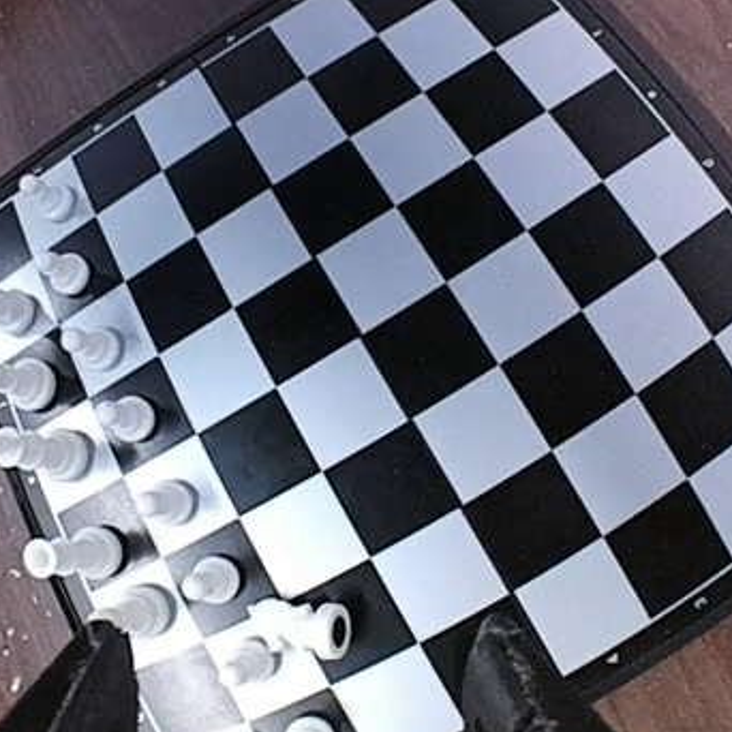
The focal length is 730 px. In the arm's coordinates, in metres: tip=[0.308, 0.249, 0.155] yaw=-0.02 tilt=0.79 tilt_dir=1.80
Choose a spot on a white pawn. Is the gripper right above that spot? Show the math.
White pawn: at (129, 416)
Spot straight below the gripper: (396, 577)
Gap right in the picture ≈ -0.085 m
Gap up in the picture ≈ 0.052 m
Picture right, in the arm's axes = (cos(yaw), sin(yaw)) = (cos(-0.02), sin(-0.02)) = (1.000, -0.020)
Picture up, in the arm's axes = (-sin(yaw), cos(yaw)) = (0.020, 1.000)
Move = gap right × picture right + gap up × picture up = -0.085 × (1.000, -0.020) + 0.052 × (0.020, 1.000) = (-0.084, 0.054) m
New position = tip + move = (0.308, 0.249) + (-0.084, 0.054) = (0.224, 0.303) m
Length of the move = √((-0.084)² + 0.054²) = 0.100 m
Lined up (within 0.02 m)? 0.100 ≥ 0.02, so no
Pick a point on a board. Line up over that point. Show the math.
Board: at (480, 345)
Spot straight below the gripper: (396, 577)
Gap right in the picture ≈ 0.030 m
Gap up in the picture ≈ 0.071 m
Picture right, in the arm's axes = (cos(yaw), sin(yaw)) = (cos(-0.02), sin(-0.02)) = (1.000, -0.020)
Picture up, in the arm's axes = (-sin(yaw), cos(yaw)) = (0.020, 1.000)
Move = gap right × picture right + gap up × picture up = 0.030 × (1.000, -0.020) + 0.071 × (0.020, 1.000) = (0.031, 0.070) m
New position = tip + move = (0.308, 0.249) + (0.031, 0.070) = (0.339, 0.319) m
Length of the move = √(0.031² + 0.070²) = 0.077 m
Lined up before moving (within 0.02 m)? 0.077 ≥ 0.02, so no
